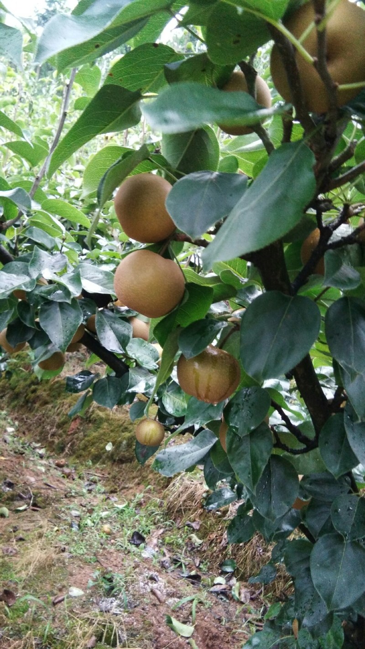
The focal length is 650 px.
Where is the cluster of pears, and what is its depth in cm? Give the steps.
Location: (146, 265)
Edges: (140, 173), (152, 317)
Size in the image = √((152 − 140)² + (317 − 173)²) = 144 px
True size ≈ 16.1 cm
Depth = focal length × true size ÷ size in the image = 650 × 16.1 ÷ 144 = 72.7 cm
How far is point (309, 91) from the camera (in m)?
0.588
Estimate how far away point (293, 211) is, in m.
0.527
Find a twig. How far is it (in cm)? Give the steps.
Location: (292, 79)
Edges: (275, 27), (309, 133)
Size in the image = √((309 − 275)² + (133 − 27)²) = 111 px
True size ≈ 9.8 cm
Depth = focal length × true size ÷ size in the image = 650 × 9.8 ÷ 111 = 57.4 cm
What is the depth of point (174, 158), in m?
0.790
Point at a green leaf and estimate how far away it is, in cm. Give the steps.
Location: (200, 108)
Edges: (141, 108), (277, 108)
Size in the image = 277 − 141 = 136 px
True size ≈ 10.6 cm
Depth = focal length × true size ÷ size in the image = 650 × 10.6 ÷ 136 = 50.7 cm
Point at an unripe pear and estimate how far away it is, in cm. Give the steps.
Location: (149, 284)
Edges: (117, 267), (180, 300)
Size in the image = √((180 − 117)² + (300 − 267)²) = 71 px
True size ≈ 8.0 cm
Depth = focal length × true size ÷ size in the image = 650 × 8.0 ÷ 71 = 73.2 cm
